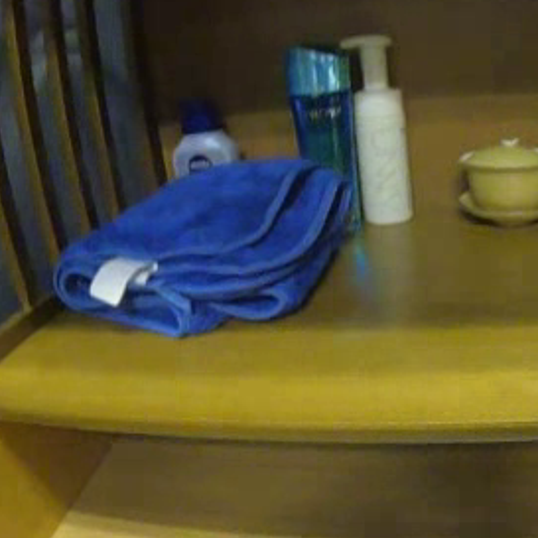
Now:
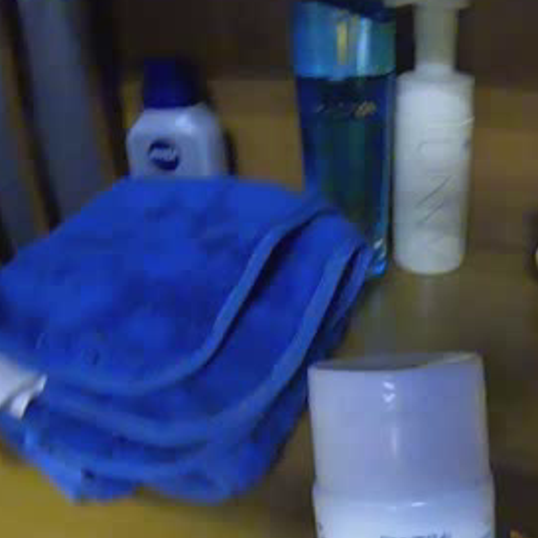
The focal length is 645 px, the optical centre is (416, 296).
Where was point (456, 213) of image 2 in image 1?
[402, 180]
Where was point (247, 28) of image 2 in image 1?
[247, 82]
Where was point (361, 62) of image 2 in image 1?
[330, 83]
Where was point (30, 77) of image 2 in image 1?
[107, 113]
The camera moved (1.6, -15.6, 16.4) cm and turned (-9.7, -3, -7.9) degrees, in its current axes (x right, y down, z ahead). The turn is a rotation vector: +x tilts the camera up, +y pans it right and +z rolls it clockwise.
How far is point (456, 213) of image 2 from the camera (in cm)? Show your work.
In image 1: (402, 180)
Lens distortion: too large to triangulate
Depth ≈ 37.4 cm
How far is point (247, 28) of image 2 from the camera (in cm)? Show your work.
In image 1: (247, 82)
Lens distortion: too large to triangulate
Depth ≈ 36.0 cm
